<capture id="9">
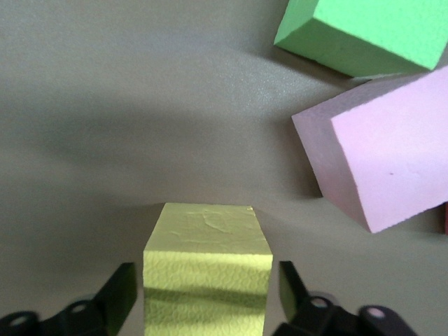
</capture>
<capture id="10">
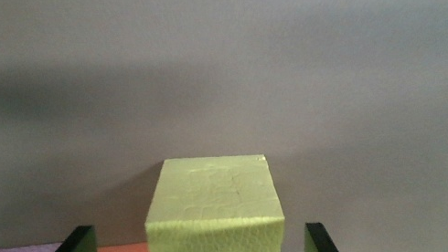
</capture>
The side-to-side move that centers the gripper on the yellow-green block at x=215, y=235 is 0.007 m to the right.
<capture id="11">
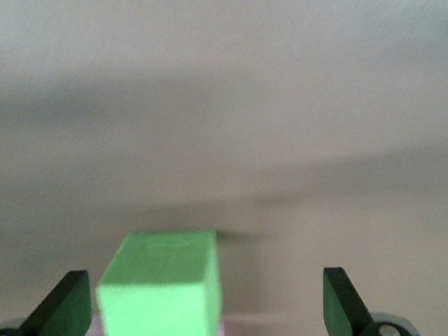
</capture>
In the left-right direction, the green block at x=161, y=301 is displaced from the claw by 0.028 m to the left.
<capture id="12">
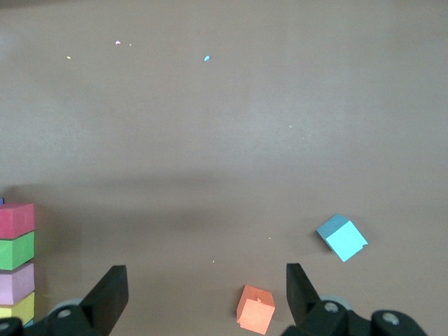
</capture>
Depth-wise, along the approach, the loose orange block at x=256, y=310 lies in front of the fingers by 0.339 m.
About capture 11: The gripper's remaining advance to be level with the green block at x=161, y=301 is 0.046 m.
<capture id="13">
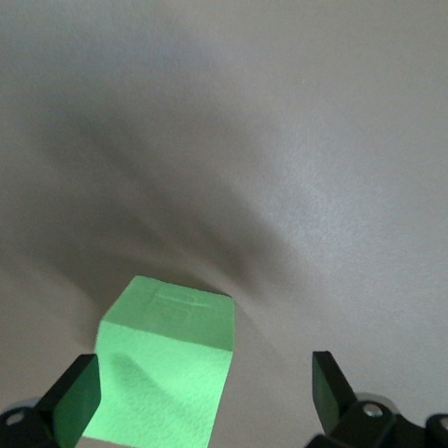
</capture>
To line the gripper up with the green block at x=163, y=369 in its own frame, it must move 0.002 m down.
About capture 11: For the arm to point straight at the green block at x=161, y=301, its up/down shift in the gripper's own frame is 0.039 m down.
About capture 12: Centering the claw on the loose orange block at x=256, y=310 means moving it 0.075 m to the right and 0.259 m down.
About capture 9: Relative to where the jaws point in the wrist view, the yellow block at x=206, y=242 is 0.028 m up.
